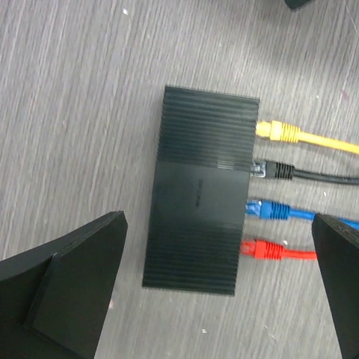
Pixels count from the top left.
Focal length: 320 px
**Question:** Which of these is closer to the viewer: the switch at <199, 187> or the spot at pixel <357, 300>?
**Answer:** spot at pixel <357, 300>

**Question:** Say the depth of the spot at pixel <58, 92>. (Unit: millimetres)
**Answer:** 249

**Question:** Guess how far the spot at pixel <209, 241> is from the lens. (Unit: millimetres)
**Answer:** 222

